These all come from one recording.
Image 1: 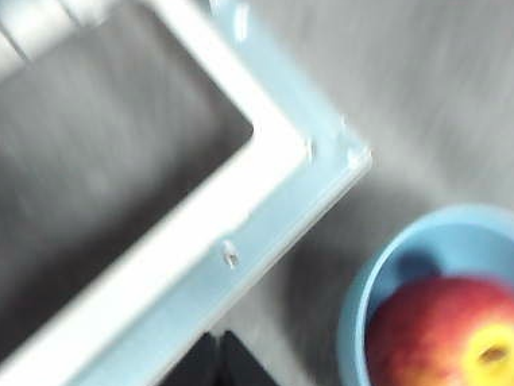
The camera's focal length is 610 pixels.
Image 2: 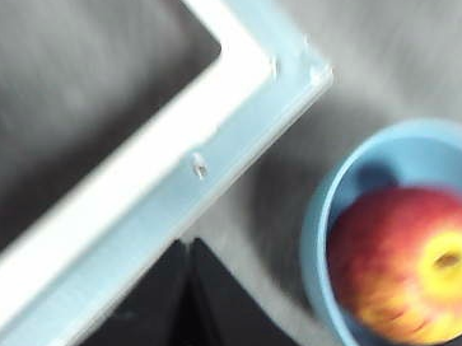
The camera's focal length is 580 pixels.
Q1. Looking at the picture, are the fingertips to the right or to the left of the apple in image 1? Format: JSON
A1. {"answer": "left"}

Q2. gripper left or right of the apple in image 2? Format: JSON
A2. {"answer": "left"}

